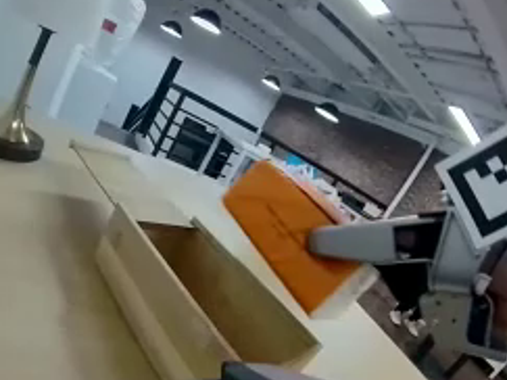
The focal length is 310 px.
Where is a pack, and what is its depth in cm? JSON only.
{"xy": [286, 230], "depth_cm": 29.1}
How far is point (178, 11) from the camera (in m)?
4.423
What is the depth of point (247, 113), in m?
4.837
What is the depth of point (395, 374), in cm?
45.9
